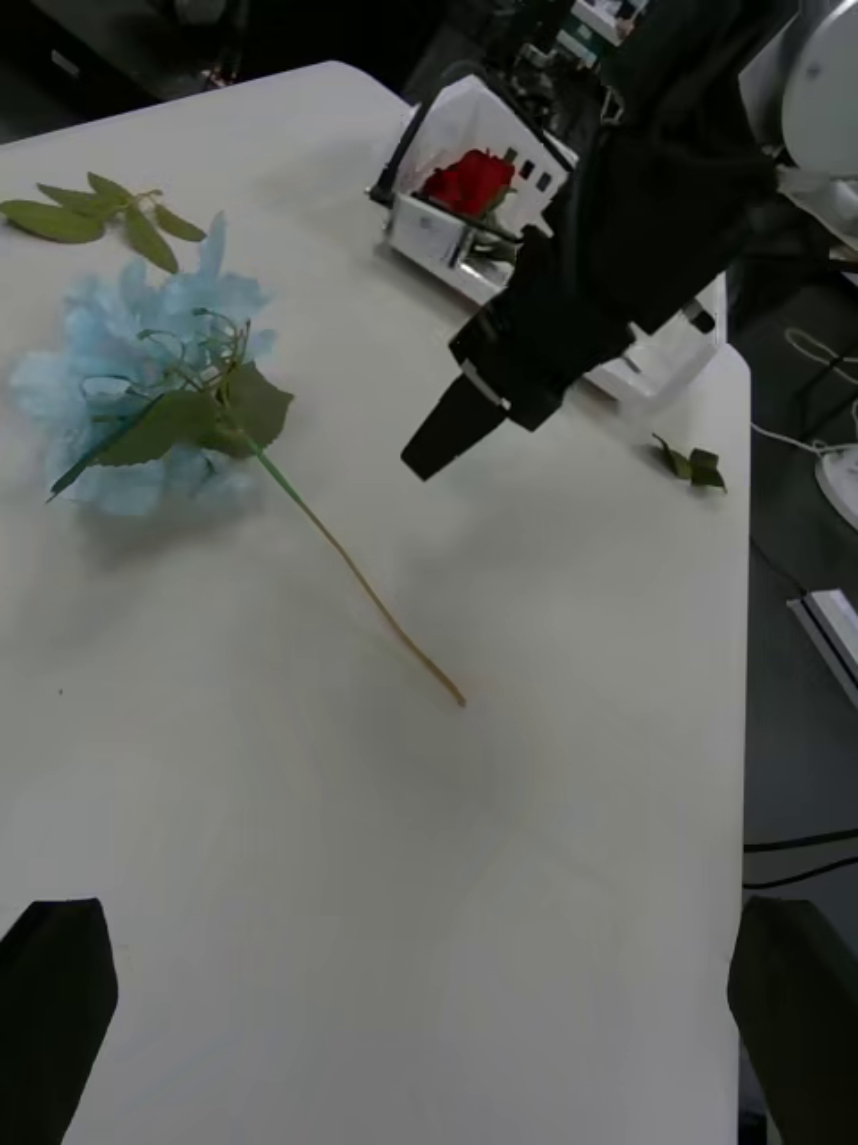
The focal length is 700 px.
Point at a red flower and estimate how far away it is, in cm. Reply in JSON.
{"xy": [469, 183], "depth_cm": 74.3}
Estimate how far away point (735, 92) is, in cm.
27.5
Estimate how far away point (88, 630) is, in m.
0.350
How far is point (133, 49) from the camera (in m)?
1.880
